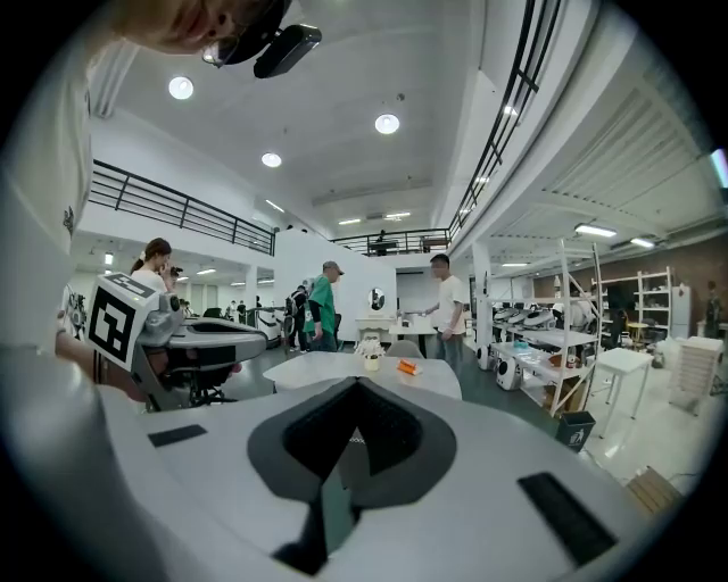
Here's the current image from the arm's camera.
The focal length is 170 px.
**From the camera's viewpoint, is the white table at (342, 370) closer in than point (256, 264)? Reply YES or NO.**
YES

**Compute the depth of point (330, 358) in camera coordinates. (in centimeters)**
134.5 centimeters, roughly.

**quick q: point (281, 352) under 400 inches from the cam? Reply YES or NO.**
YES

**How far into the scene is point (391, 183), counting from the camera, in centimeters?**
Its depth is about 604.6 centimeters.

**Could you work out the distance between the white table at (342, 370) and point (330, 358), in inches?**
Around 10.8 inches.

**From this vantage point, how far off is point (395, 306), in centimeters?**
Estimated at 430.9 centimeters.

